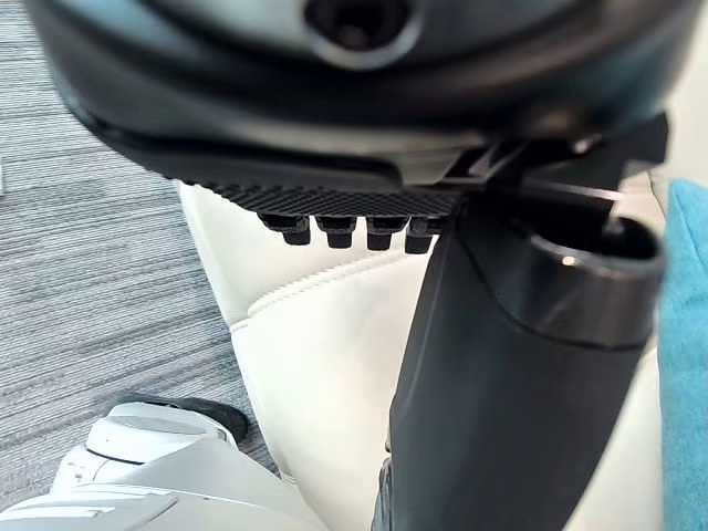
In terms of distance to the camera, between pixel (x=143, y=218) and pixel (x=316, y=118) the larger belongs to pixel (x=143, y=218).
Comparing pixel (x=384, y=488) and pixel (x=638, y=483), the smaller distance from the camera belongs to pixel (x=384, y=488).
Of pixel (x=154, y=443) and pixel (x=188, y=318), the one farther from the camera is pixel (x=188, y=318).
